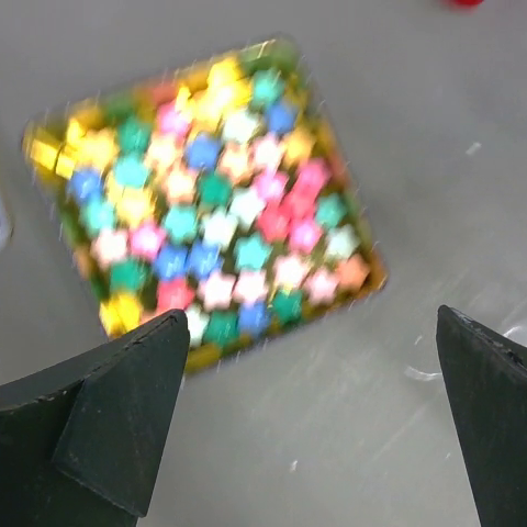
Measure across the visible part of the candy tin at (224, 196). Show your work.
True span ≈ 18.8 cm
Opposite edges: (76, 261), (338, 148)
Span in the image = √((338 − 76)² + (261 − 148)²) = 285 px
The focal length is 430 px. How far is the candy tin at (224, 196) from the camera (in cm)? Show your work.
Depth = focal length × true span ÷ span in the image = 430 × 18.8 ÷ 285 = 28.4 cm
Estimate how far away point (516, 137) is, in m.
0.342
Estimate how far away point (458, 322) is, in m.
0.127
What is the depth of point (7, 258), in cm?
28.3
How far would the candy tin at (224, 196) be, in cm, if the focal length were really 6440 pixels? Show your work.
Depth = focal length × true span ÷ span in the image = 6440 × 18.8 ÷ 285 = 424.8 cm
